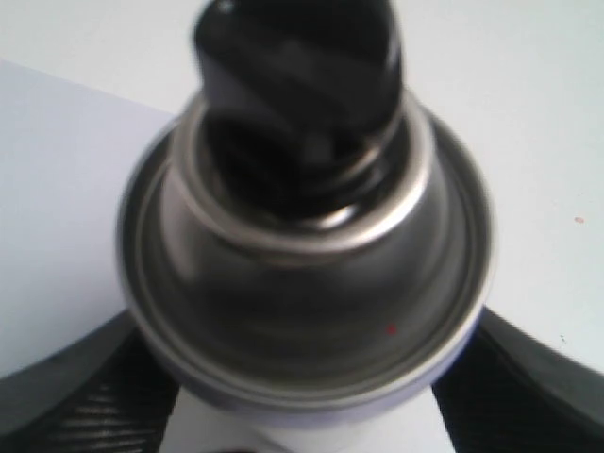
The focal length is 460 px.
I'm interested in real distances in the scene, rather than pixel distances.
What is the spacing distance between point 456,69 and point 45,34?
0.788 feet

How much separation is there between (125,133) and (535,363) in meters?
0.217

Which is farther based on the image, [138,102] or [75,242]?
[138,102]

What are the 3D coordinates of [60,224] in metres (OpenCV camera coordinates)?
(-0.110, 0.007, 0.215)

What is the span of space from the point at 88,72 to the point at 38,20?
0.055 meters

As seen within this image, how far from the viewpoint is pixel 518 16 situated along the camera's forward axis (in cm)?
29.8

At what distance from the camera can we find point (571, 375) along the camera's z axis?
7.8 cm

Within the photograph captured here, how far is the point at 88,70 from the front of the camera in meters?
0.261

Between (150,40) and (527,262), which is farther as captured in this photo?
(150,40)

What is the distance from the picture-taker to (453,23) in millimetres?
293

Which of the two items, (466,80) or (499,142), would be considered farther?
(466,80)

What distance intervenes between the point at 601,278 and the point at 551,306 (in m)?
0.029

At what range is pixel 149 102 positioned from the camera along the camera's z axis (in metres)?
0.252

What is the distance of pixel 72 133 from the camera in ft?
0.787

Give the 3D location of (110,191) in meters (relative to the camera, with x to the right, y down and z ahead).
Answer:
(-0.091, -0.008, 0.225)

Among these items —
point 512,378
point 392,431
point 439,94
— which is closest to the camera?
point 512,378

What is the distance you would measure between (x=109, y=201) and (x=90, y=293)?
0.149ft

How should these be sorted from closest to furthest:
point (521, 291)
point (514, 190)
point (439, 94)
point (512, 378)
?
1. point (512, 378)
2. point (521, 291)
3. point (514, 190)
4. point (439, 94)

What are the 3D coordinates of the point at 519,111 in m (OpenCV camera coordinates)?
(0.121, -0.053, 0.259)

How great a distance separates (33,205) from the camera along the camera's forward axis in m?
0.219

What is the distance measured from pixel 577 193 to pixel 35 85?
28.8cm

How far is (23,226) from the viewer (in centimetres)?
21.4

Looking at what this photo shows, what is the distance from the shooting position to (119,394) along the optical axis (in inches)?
3.43
